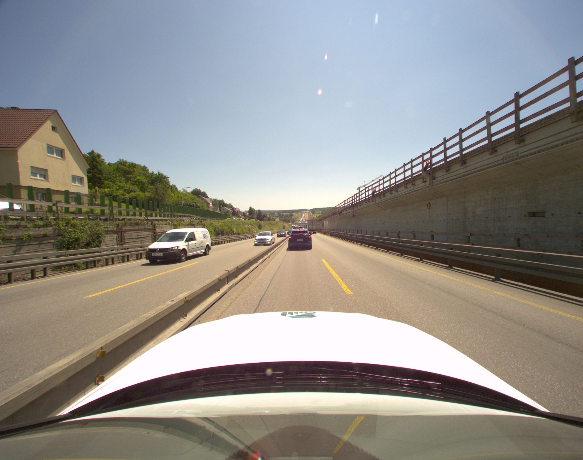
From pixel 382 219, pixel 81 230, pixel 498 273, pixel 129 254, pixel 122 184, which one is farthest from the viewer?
pixel 122 184

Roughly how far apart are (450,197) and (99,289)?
16.8m

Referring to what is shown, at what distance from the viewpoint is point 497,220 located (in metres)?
10.1

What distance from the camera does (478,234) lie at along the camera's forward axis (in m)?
9.34

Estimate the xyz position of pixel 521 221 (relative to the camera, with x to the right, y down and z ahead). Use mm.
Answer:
(9291, -304, 8963)

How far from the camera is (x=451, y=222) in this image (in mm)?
13117

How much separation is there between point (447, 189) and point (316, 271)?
10.1 metres

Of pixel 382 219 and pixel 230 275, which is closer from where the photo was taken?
pixel 230 275

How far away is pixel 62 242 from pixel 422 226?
20.9 m

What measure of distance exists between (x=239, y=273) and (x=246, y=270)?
33.2 inches

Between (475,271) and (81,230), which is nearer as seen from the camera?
(475,271)

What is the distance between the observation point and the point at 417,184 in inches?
587

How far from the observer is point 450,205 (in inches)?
516

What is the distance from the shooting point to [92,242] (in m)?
11.0

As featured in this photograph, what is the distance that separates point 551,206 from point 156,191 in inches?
2656

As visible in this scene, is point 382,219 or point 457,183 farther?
point 382,219

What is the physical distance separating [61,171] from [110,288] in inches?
1153

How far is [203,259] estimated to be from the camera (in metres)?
12.4

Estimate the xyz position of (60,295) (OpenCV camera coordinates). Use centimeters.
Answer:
(-612, 171, 569)

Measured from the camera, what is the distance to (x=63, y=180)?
24.9 metres

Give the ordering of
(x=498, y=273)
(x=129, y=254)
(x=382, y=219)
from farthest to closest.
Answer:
(x=382, y=219) → (x=129, y=254) → (x=498, y=273)

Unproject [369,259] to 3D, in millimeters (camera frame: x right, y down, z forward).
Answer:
(3461, 1454, 10257)

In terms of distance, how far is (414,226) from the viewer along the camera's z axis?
17349 mm
